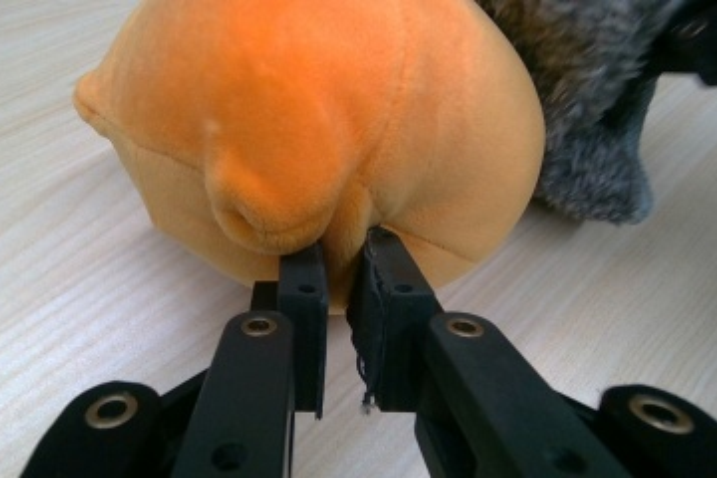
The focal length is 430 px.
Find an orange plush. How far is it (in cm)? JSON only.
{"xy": [309, 120], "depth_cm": 8.2}
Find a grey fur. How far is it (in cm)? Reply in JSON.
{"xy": [582, 40], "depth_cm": 13.4}
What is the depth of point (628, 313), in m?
0.178
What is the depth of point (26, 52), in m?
0.239
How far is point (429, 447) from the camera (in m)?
0.073
